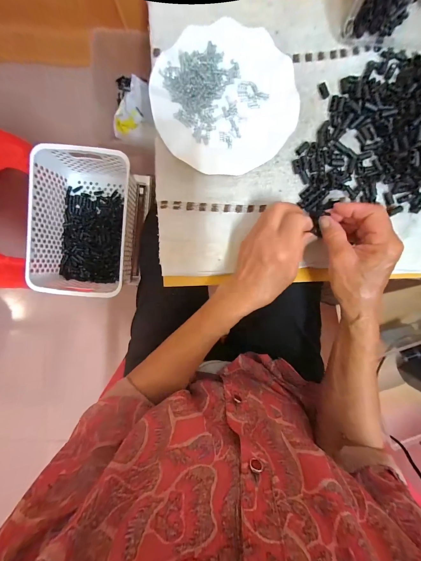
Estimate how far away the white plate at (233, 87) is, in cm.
32.1
